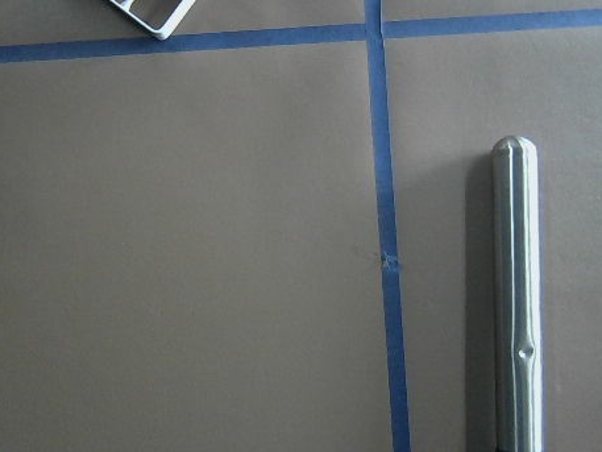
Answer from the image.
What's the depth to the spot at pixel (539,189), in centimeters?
36.0 centimeters.

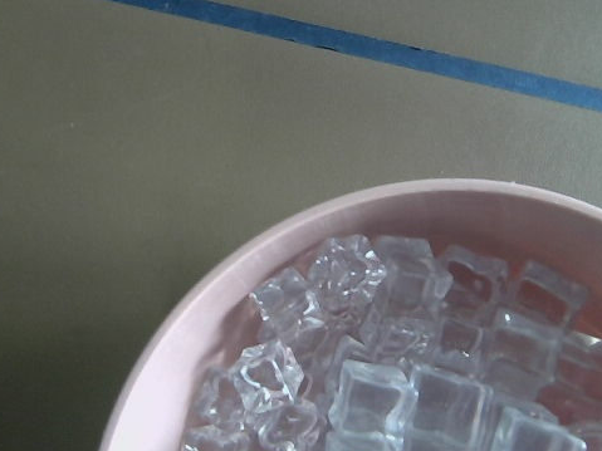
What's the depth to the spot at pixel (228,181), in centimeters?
26.1 centimeters.

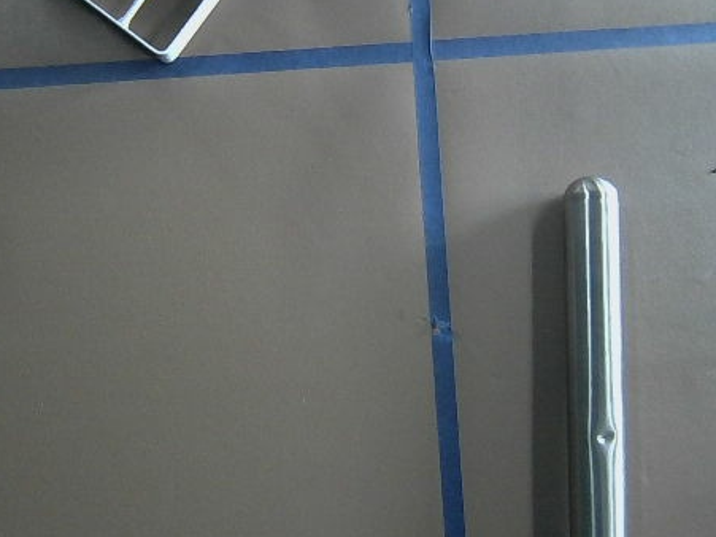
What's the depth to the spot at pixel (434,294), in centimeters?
35.9 centimeters.

